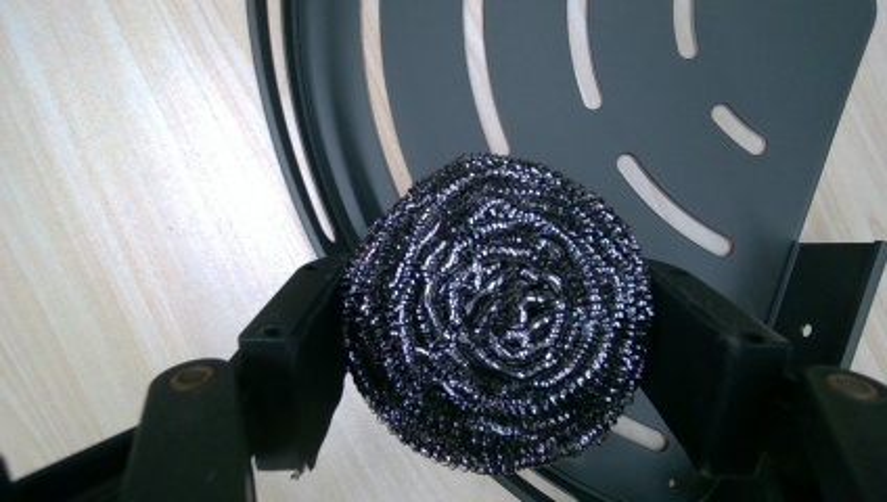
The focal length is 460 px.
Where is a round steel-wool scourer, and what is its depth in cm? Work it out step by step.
Position in the image: (501, 308)
Opposite edges: (421, 453), (574, 184)
Size in pixels = √((574 - 421)² + (453 - 184)²) = 309 px
Actual size ≈ 4.9 cm
Distance = focal length × actual size / size in pixels = 460 × 4.9 / 309 = 7.3 cm
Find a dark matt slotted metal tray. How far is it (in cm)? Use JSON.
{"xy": [775, 65], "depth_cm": 17.2}
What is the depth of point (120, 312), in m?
0.187
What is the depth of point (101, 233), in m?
0.186
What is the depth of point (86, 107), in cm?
18.4
